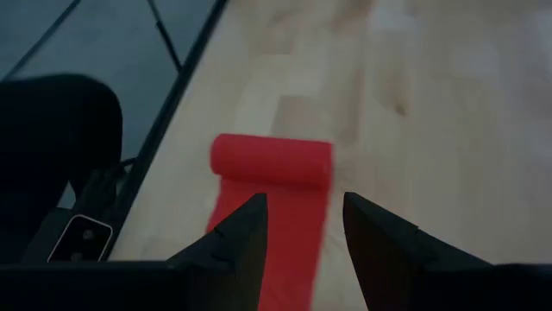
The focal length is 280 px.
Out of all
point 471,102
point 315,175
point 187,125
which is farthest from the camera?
point 187,125

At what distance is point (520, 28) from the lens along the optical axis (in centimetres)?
29.5

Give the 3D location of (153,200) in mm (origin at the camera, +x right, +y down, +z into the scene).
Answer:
(-121, 43, 270)

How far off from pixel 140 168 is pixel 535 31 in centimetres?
43.5

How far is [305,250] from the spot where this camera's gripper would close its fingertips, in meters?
0.126

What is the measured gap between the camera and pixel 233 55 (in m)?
0.353

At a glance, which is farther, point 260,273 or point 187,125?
point 187,125

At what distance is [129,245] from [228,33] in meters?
0.285

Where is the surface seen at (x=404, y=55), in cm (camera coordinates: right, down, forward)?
(13.8, -10.9, 30.4)

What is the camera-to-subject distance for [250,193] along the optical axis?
0.255m

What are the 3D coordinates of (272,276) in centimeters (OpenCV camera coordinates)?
(-0.4, 9.3, 21.7)

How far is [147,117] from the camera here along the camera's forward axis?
13.88 inches

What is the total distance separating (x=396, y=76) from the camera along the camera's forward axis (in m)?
0.292

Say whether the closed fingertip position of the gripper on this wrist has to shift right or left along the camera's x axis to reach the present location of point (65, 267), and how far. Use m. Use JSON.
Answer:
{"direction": "left", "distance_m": 0.038}

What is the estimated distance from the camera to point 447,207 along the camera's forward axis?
0.219 m

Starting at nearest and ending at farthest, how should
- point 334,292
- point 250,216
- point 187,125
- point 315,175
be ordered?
point 250,216
point 334,292
point 315,175
point 187,125

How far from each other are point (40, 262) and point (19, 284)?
22.1cm

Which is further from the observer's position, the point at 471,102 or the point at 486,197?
the point at 471,102

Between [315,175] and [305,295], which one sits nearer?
[305,295]

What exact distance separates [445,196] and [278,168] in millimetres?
137

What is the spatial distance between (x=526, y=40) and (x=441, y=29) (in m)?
0.080

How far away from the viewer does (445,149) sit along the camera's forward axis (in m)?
0.243

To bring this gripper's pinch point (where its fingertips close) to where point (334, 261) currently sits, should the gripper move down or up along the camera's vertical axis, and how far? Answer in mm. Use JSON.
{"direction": "down", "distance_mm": 62}

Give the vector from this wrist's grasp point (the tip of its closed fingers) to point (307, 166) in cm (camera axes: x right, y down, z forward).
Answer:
(1.3, -1.0, 12.1)

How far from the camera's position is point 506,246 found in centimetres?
19.9

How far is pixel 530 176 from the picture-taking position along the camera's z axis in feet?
0.720

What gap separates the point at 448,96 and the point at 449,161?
7.3cm
